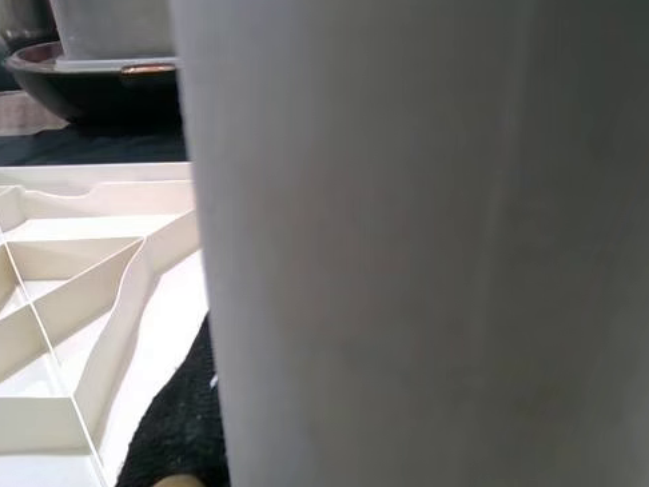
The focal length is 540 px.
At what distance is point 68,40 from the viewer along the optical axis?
61.9 centimetres

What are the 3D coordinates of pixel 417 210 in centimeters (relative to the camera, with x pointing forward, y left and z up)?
(4.8, -0.8, 0.3)

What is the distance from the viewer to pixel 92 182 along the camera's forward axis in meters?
0.446

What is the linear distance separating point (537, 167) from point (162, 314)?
28.2 cm

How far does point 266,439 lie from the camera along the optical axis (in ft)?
0.204

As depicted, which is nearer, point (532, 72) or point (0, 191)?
point (532, 72)

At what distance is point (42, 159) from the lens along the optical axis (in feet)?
1.639

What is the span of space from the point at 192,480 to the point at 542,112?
0.056m

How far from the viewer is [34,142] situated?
21.54 inches

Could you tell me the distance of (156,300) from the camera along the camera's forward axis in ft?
1.024

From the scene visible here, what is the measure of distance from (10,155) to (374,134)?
55.6 cm

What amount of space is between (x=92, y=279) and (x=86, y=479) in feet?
0.413

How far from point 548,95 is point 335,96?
1.7cm

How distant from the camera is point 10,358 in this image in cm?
25.1

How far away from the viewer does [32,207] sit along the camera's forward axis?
0.400 m

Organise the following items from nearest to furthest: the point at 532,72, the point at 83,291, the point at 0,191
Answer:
1. the point at 532,72
2. the point at 83,291
3. the point at 0,191

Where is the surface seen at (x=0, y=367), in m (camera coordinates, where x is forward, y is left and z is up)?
(0.247, 0.149, -0.057)

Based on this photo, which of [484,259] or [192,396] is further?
[192,396]

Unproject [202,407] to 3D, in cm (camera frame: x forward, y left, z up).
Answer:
(7.0, 1.6, -2.2)

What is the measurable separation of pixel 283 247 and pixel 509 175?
0.022 metres

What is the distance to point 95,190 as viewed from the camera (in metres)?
0.423

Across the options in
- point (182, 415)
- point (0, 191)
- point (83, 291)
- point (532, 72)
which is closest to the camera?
point (532, 72)

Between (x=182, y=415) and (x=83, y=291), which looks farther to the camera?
(x=83, y=291)
